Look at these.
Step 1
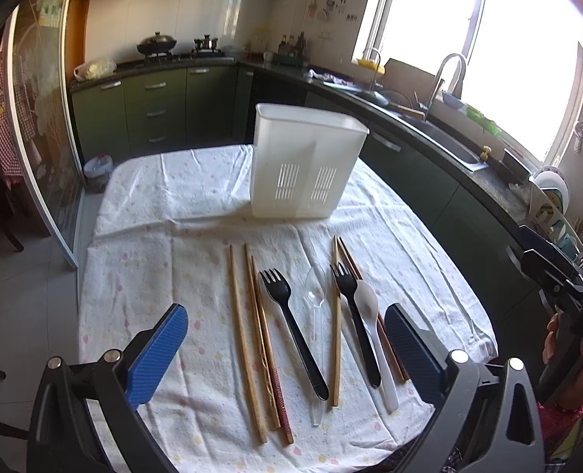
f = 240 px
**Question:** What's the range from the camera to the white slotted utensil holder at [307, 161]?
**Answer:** 295 mm

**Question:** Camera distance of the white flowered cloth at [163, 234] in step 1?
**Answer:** 298 mm

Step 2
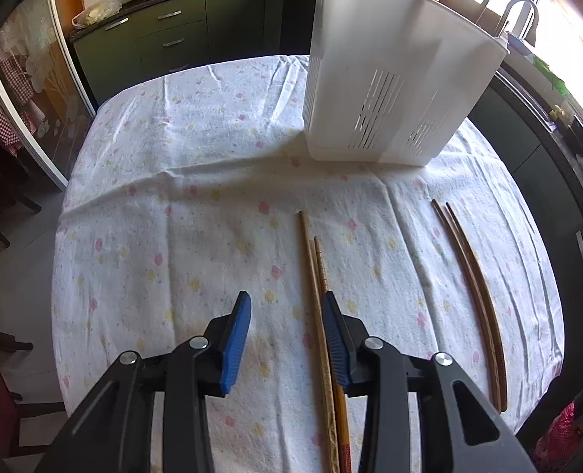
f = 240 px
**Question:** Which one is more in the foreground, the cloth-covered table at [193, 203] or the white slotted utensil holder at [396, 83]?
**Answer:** the white slotted utensil holder

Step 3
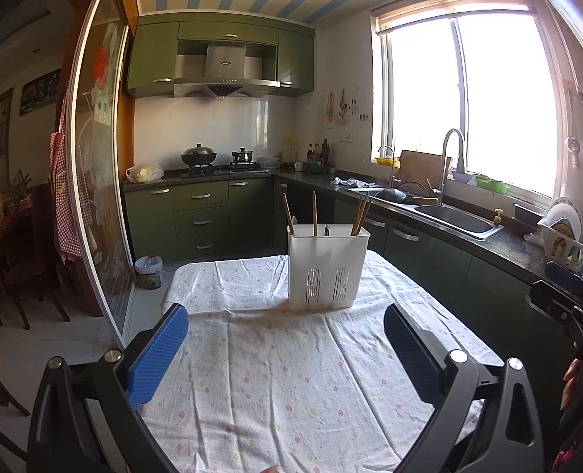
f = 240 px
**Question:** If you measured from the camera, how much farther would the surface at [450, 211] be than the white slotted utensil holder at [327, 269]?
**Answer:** 628 mm

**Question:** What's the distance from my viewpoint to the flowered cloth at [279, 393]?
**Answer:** 274 mm

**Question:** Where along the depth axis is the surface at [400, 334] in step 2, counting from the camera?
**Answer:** 144 mm

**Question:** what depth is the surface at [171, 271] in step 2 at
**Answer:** 148 mm

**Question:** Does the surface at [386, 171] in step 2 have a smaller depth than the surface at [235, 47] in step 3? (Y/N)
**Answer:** Y

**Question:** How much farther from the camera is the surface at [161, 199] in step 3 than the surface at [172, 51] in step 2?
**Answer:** 590 mm

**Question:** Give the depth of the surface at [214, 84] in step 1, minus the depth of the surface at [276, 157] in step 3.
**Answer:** -1063 mm

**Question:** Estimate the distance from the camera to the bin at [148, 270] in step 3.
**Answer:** 1573 mm

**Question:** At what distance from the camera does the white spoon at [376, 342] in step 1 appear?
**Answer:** 250 mm

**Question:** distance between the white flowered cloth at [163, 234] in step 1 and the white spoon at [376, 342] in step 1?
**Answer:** 310 mm

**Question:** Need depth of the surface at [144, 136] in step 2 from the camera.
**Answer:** 202 mm

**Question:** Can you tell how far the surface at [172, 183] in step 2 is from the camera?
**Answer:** 177 mm

